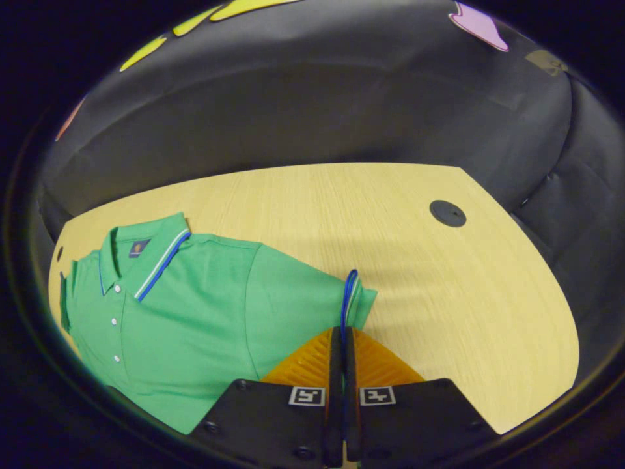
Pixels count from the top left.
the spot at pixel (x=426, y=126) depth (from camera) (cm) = 27
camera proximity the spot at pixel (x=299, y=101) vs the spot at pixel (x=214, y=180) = spot at pixel (x=299, y=101)
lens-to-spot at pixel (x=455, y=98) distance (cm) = 21
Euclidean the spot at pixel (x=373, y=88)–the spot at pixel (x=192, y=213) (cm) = 32
